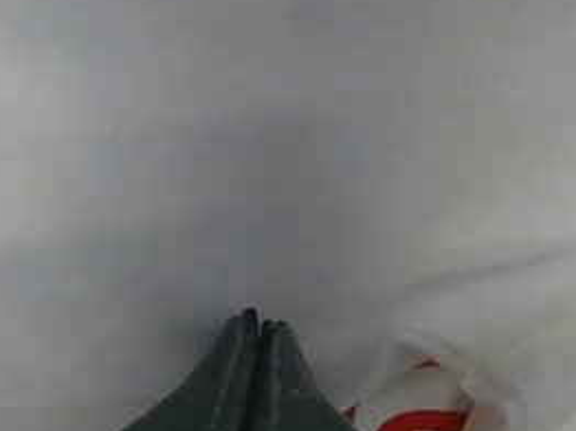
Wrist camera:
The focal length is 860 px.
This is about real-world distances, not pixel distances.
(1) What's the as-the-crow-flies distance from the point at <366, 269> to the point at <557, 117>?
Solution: 1.7 inches
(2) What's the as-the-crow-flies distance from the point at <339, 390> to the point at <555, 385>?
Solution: 1.7 inches
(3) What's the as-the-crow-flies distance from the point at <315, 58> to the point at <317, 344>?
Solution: 2.0 inches
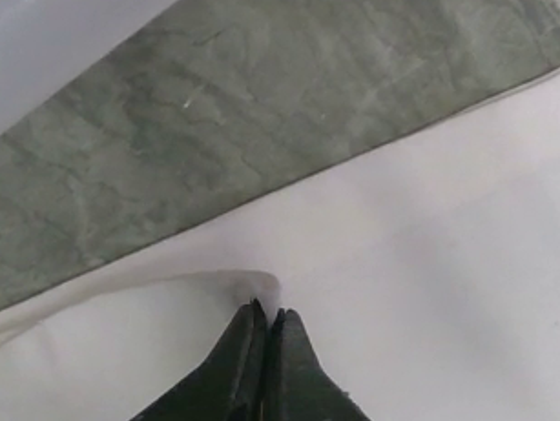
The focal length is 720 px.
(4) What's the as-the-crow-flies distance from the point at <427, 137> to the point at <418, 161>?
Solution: 0.3 inches
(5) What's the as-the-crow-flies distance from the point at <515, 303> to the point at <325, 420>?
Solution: 5.9 inches
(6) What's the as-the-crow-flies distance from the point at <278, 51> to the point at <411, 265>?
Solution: 2.8 inches
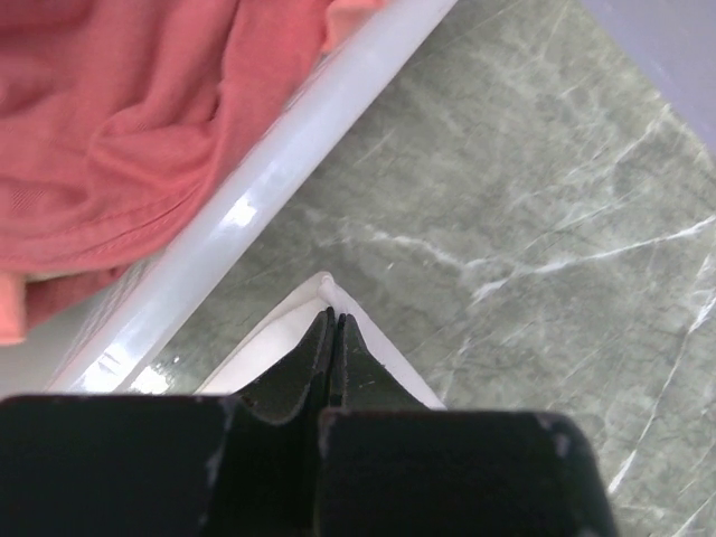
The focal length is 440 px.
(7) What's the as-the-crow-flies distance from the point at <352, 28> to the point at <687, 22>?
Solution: 8.6 inches
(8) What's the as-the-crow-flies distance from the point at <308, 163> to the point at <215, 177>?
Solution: 1.1 inches
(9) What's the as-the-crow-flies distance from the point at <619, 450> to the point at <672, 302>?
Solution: 3.7 inches
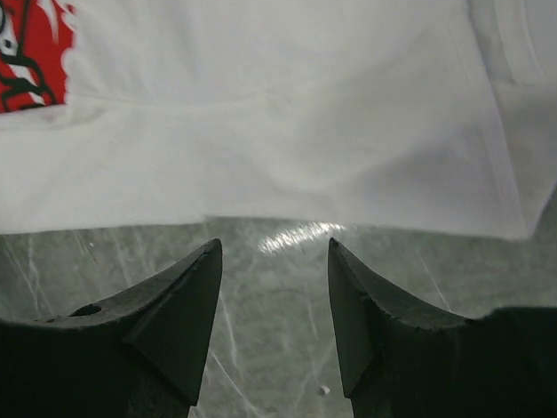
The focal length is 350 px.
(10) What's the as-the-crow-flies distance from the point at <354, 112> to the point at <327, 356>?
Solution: 6.9 inches
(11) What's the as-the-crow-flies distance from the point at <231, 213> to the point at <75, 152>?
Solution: 6.0 inches
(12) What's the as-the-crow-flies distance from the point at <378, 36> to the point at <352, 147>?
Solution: 2.2 inches
